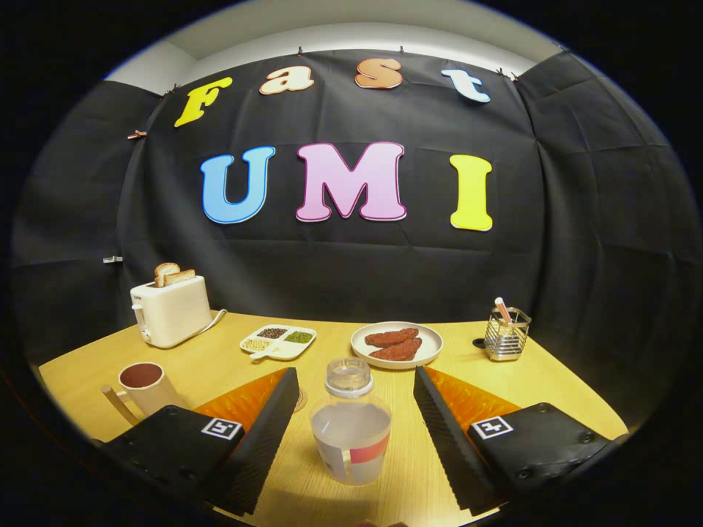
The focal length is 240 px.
Nearer to camera: the surface at (564, 225), or the surface at (180, 184)? surface at (564, 225)
Between the surface at (304, 244) and the surface at (415, 169), what's the distance (mm)? Number only. 451
Find the distance between the surface at (415, 169) and the camera. Measure in mm. Number only. 697
Length of the straight line joining the surface at (564, 225) and the surface at (206, 401) (mm)? Number only. 1134
What depth would a depth sensor at the camera report for the surface at (362, 160) (mm)? Number only. 702
Checking: how far is the surface at (304, 244) from my camera right now (mm)? Number only. 741
How much farther than the surface at (206, 401) is the surface at (512, 184) from the camera (mm)? Number only. 411
